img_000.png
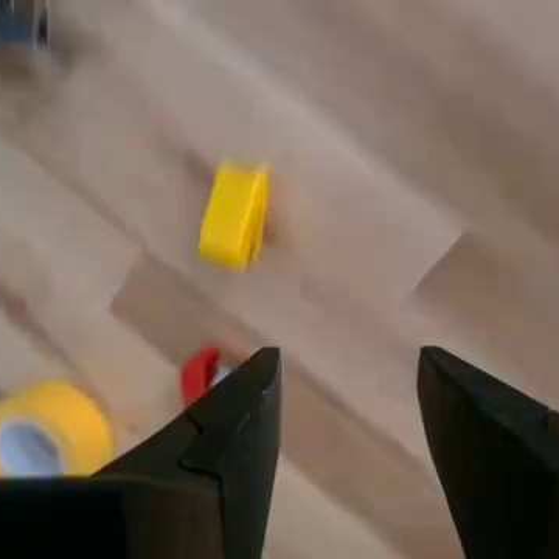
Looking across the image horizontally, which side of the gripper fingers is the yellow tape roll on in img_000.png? Left
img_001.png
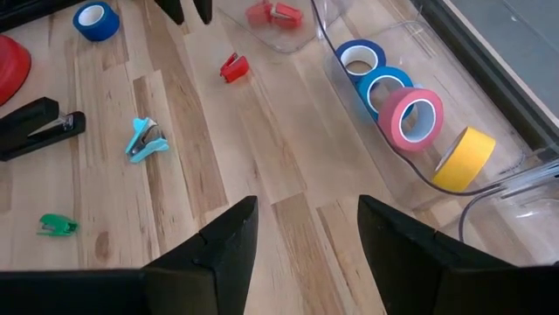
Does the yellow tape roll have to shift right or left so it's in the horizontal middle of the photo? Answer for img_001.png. Left
